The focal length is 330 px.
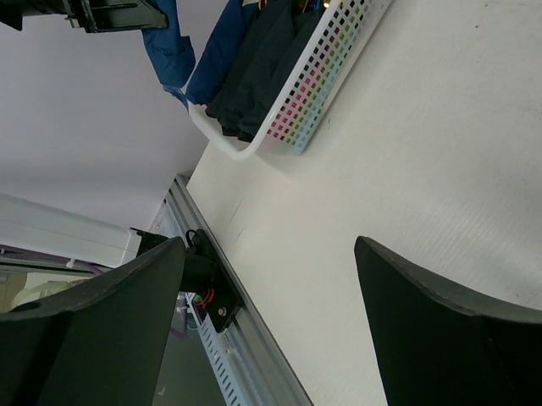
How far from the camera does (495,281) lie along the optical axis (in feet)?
0.866

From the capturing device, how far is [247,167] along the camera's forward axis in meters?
0.569

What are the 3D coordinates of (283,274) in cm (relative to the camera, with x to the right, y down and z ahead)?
(1.5, 9.0, 44.4)

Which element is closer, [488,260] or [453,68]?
[488,260]

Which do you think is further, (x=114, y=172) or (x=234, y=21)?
(x=114, y=172)

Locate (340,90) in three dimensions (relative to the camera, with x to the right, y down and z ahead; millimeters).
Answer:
(92, -158, 447)

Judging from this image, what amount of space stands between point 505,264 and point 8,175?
2.547 ft

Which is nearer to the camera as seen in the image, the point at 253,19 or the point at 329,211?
the point at 329,211

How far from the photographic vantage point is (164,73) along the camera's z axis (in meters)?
0.392

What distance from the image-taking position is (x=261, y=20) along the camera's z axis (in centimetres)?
44.2

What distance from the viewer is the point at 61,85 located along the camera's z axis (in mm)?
572

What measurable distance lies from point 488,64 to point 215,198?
1.510 ft

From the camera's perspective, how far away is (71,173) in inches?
26.24

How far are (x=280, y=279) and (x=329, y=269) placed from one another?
0.082m

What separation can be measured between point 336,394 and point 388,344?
27.9 cm

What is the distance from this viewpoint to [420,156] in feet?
1.110

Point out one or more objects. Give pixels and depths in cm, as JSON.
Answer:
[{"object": "basket", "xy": [313, 94], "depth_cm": 40.6}]

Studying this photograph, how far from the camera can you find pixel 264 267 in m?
0.475
